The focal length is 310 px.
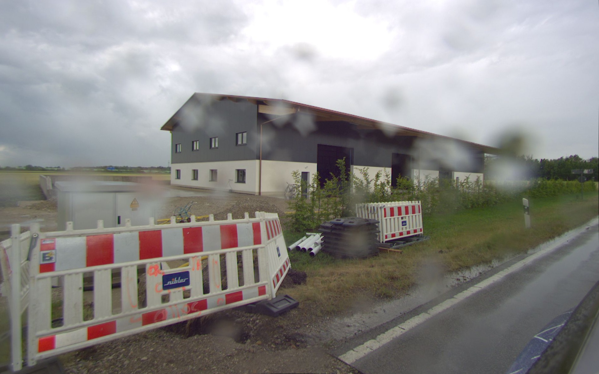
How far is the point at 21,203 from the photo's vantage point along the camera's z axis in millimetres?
16169

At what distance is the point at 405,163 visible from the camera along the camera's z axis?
77131 mm

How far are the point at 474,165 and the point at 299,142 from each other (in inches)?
1751

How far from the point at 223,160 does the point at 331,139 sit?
1168 cm

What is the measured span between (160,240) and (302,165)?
2043 cm

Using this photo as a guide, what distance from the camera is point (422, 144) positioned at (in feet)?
151

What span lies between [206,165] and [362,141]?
18336 millimetres

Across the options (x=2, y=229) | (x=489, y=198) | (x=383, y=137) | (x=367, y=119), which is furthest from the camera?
(x=383, y=137)

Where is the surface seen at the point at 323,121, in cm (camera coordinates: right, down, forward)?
(287, -628, 3243)

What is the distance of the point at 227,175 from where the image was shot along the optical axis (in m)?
31.2

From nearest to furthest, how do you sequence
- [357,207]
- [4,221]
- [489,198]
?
[357,207]
[4,221]
[489,198]

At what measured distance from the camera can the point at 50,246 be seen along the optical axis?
9.70m

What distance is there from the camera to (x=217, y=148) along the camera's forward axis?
33038 mm

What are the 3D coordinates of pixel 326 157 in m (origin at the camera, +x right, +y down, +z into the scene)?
(6.47, -5.22, 64.43)

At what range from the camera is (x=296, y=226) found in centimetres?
925

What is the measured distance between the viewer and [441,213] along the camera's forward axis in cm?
1417

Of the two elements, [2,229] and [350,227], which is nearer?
[350,227]

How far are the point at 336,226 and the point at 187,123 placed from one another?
35898 mm

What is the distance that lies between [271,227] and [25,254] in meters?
7.62

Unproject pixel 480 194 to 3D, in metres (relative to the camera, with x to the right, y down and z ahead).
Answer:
(10.88, 0.63, 18.19)

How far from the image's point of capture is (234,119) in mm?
30043

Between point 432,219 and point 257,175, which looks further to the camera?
point 257,175

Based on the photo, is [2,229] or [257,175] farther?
[257,175]
